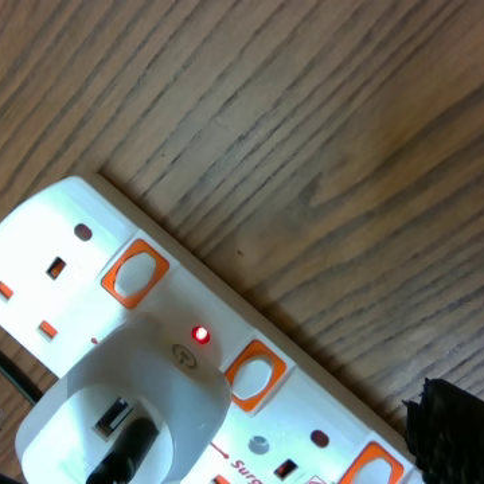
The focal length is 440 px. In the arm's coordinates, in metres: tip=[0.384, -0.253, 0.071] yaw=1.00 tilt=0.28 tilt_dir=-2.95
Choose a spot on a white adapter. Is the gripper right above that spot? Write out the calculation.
White adapter: at (190, 394)
Going straight down, the gripper lands at: (245, 297)
Offset right in the image ≈ -0.011 m
Offset up in the image ≈ -0.019 m
Image right, in the arm's axes = (cos(yaw), sin(yaw)) = (cos(1.00), sin(1.00)) = (0.540, 0.841)
Image up, in the arm's axes = (-sin(yaw), cos(yaw)) = (-0.841, 0.540)
Move = offset right × image right + offset up × image up = -0.011 × (0.540, 0.841) + (-0.019) × (-0.841, 0.540) = (0.010, -0.020) m
Target = tip + move = (0.384, -0.253) + (0.010, -0.020) = (0.394, -0.273) m
Length of the move = √(0.010² + (-0.020)²) = 0.022 m
Lined up (within 0.02 m)? 0.022 ≥ 0.02, so no
